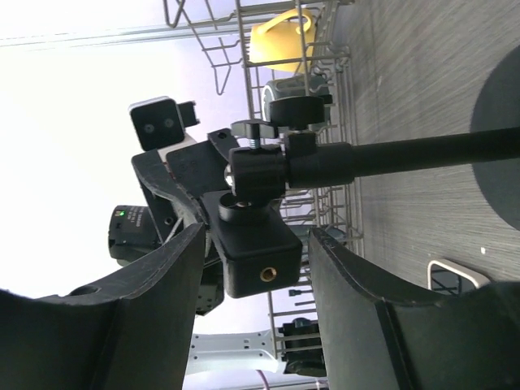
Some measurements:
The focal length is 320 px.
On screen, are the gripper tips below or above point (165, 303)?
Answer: Above.
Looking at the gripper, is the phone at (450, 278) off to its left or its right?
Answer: Right.
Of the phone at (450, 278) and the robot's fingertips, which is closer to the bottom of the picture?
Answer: The phone at (450, 278).
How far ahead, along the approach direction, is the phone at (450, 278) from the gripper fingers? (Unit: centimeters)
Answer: ~3.5 centimeters.
